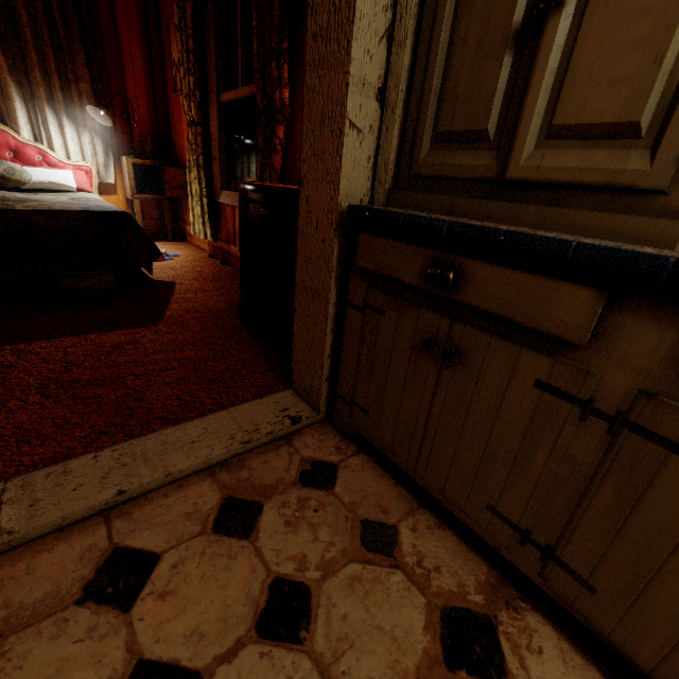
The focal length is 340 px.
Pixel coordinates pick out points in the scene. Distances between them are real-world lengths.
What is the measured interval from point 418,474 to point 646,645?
53cm

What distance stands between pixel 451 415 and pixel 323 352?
0.52 meters

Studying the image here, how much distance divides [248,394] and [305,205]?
813mm

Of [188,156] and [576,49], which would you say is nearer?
[576,49]

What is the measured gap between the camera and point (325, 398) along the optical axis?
4.33 ft

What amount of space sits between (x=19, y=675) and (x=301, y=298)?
1.10 metres

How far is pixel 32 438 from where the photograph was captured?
3.69 ft

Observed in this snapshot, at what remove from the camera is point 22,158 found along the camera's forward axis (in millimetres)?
3361

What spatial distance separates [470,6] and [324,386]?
1.13 m

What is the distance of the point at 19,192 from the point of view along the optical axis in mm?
3141

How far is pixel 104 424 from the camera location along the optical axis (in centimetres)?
122

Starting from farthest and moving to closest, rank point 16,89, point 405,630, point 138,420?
point 16,89, point 138,420, point 405,630

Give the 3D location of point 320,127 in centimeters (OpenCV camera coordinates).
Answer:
(-6, -63, 101)

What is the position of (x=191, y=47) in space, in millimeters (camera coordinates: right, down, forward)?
(-1233, -2435, 2828)

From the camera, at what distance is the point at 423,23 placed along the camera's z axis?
0.89 metres

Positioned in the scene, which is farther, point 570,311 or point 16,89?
point 16,89

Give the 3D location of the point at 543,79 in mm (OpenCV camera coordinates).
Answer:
(417, -532, 693)

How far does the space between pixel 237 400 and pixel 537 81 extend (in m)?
1.36

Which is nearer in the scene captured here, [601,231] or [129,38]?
[601,231]

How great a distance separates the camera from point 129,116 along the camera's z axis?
12.0 feet

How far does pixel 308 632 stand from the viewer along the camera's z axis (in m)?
0.72

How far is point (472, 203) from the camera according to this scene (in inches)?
34.0

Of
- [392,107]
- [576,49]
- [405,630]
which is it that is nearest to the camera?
[576,49]
